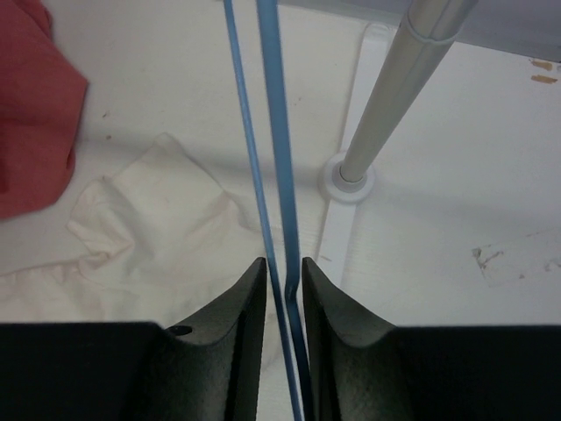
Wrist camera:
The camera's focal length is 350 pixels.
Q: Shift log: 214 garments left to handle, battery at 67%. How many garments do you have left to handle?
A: I have 214 garments left to handle.
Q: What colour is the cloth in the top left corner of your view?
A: The cloth in the top left corner is red.
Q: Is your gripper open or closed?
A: My gripper is mostly closed, with its fingertips close together.
Q: Range to the surface at (477, 230)?
A: 38.6cm
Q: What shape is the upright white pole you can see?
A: The pole is a long, straight cylinder.
Q: distance from camera to the spot near (166, 219)?
A: 37.3cm
Q: In terms of depth, which comes first from the camera: the surface at (284, 384) or the surface at (189, 320)?
A: The surface at (189, 320)
